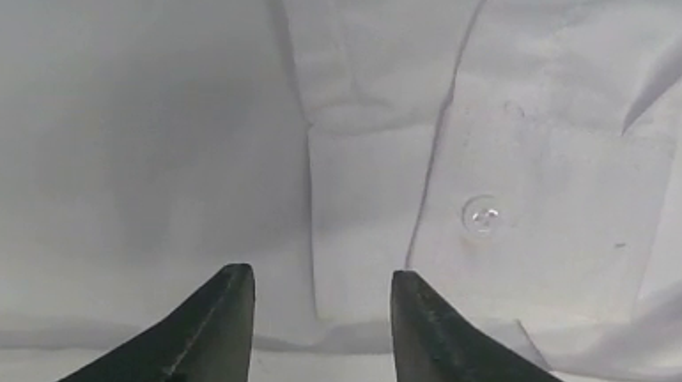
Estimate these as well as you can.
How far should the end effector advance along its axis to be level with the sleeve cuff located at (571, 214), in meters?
That'd be 0.044 meters.

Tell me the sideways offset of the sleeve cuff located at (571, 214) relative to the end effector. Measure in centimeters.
Should be 7.2 centimeters right.

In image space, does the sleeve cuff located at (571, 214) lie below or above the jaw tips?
In the image, the sleeve cuff located at (571, 214) is above the jaw tips.

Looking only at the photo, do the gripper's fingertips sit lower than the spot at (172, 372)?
No.

